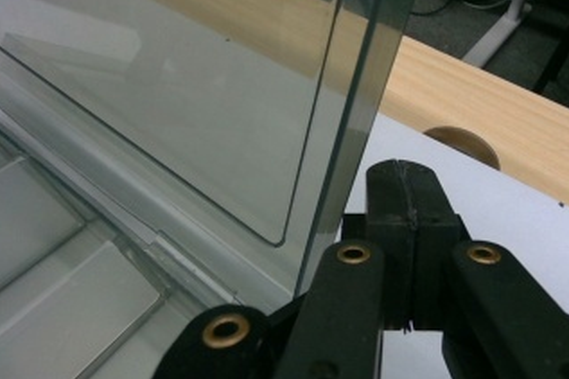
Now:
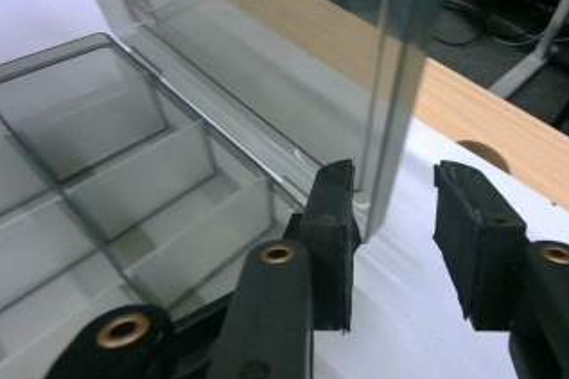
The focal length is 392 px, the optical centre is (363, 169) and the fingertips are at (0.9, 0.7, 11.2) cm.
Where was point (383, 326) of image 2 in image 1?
out of view
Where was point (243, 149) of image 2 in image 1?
[89, 195]
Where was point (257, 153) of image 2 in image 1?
[121, 196]
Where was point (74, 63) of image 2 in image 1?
out of view
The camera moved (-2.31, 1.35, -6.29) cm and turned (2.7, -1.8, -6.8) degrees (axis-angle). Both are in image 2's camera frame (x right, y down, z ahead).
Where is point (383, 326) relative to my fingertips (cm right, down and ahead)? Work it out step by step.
In image 1: out of view, so can't triangulate
Estimated depth ~ 18.0 cm
Right of the camera = (x - centre x) * depth / focal length = (383 - 363) * 18.0 / 392 = 0.9 cm
Down from the camera = (y - centre y) * depth / focal length = (326 - 169) * 18.0 / 392 = 7.2 cm
Offset = (right, down, depth) - fingertips = (0.9, 7.2, 18.0) - (0.9, 0.7, 11.2) = (0.0, 6.5, 6.8) cm
Would the fingertips close on that exact spot? no
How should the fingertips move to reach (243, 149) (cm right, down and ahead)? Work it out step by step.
In image 1: (89, 195)
Lens distortion: small
Without the rotation = (89, 195) rotated by (-2.7, 1.8, 6.8) degrees = (104, 181)
Disparity in x = 104 - 243 = -139 px
Pixels from centre = 104 - 363 = -259 px
Depth = (focal length * move right - pixels from centre * move ahead) / disparity = (392 * (-2.31) - (-259) * (-6.29)) / (-139) = (-905.52 - 1629.11) / (-139) = -2534.63 / (-139) = 18.2 cm
Right of the camera = (x - centre x) * depth / focal length = (243 - 363) * 18.2 / 392 = -5.6 cm
Down from the camera = (y - centre y) * depth / focal length = (149 - 169) * 18.2 / 392 = -0.9 cm
Offset = (right, down, depth) - fingertips = (-5.6, -0.9, 18.2) - (0.9, 0.7, 11.2) = (-6.5, -1.6, 7.0) cm
Would the fingertips close on that exact spot? no
